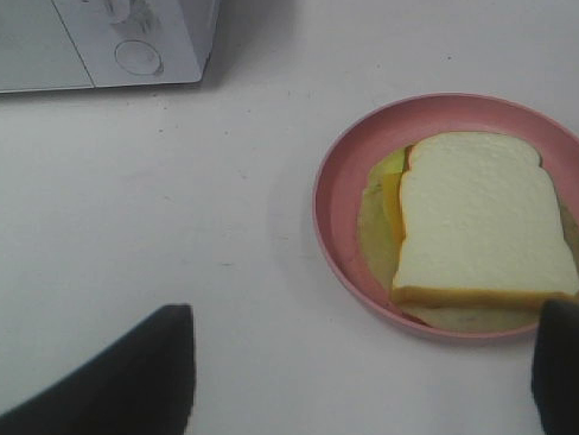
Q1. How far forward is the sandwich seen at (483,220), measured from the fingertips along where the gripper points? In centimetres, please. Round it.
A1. About 24 centimetres.

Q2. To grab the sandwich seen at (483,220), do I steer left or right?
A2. Right.

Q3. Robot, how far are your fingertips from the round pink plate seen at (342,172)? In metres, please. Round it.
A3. About 0.33 metres.

